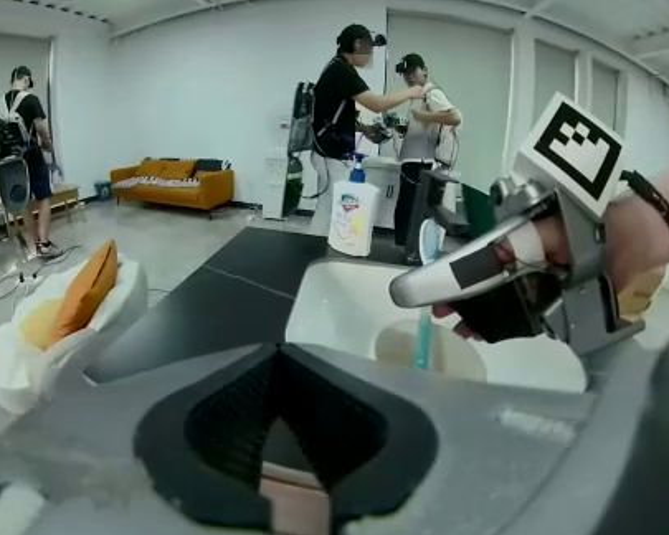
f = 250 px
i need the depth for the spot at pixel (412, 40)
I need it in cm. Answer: 206.2 centimeters
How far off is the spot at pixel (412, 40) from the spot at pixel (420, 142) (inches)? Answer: 63.8 inches
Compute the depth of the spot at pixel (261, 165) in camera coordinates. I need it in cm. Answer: 277.0 centimeters
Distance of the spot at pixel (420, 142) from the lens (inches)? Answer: 64.1 inches
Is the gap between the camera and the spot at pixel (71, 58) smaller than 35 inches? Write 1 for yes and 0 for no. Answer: 0
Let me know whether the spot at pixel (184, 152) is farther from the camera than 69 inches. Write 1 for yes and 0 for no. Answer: 1
